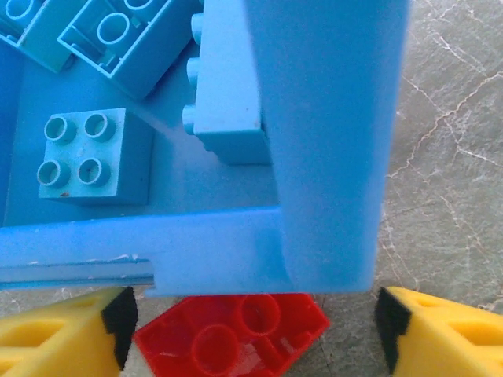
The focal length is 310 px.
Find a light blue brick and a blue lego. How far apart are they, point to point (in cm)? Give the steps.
Light blue brick: at (32, 23), depth ~ 11.8 cm
Blue lego: at (97, 160), depth ~ 10.0 cm
Difference in the image plane ~ 6.4 cm
Depth difference = 11.8 - 10.0 = 1.8 cm
Total distance = sqrt(difference in the image plane**2 + depth difference**2) = sqrt(6.4**2 + 1.8**2) = 6.6 cm
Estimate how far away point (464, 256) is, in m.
0.10
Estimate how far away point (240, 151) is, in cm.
9.9
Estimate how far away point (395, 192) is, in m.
0.10
